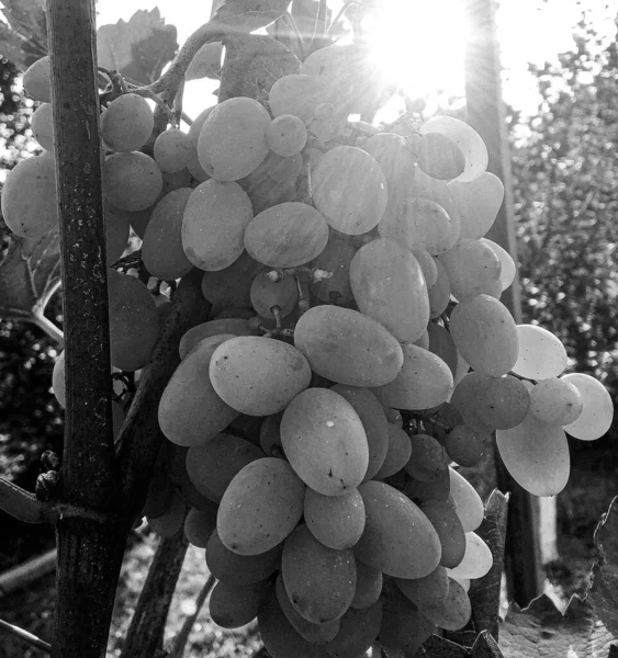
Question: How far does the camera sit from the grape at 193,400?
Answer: It's about 27.2 cm away.

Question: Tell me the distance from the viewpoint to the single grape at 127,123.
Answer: 28.2 cm or so.

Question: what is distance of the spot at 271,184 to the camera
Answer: I'd estimate 29.5 cm.

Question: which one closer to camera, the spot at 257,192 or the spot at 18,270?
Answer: That would be the spot at 257,192.

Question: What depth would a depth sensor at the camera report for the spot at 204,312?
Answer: Depth: 30.5 cm.

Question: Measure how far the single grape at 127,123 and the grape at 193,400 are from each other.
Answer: Just about 7.6 cm.

